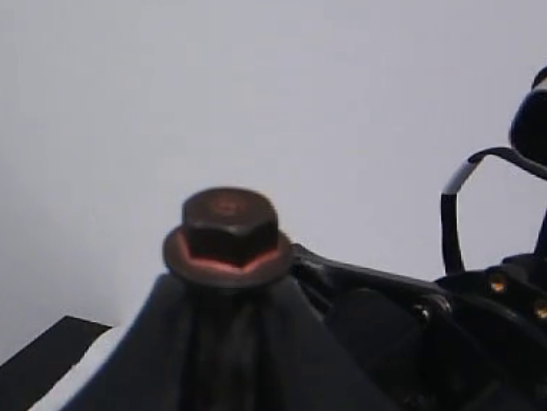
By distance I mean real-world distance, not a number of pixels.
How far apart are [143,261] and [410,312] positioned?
0.680 meters

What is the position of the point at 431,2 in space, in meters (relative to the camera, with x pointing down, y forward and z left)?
(-0.180, 0.627, -0.140)

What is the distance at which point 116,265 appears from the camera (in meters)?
0.844

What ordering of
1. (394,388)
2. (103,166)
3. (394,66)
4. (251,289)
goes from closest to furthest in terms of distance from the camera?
1. (251,289)
2. (394,388)
3. (394,66)
4. (103,166)

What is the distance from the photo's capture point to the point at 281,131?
0.717 meters

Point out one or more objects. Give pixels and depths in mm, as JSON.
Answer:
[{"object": "bolt", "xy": [226, 245], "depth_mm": 99}]

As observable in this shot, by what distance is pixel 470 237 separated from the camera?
0.707 m

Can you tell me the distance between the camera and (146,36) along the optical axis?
0.714 meters

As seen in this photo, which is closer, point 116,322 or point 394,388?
point 394,388

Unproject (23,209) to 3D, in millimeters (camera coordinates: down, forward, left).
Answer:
(6, 850, 305)

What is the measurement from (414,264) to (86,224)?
1.236ft

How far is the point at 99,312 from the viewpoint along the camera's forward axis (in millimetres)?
880

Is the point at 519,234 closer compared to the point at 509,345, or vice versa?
the point at 509,345

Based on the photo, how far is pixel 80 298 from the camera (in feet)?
2.880

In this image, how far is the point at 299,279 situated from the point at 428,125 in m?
0.485

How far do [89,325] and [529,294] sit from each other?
0.782 m

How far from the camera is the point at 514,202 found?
2.244ft

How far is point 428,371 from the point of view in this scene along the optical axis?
180 millimetres
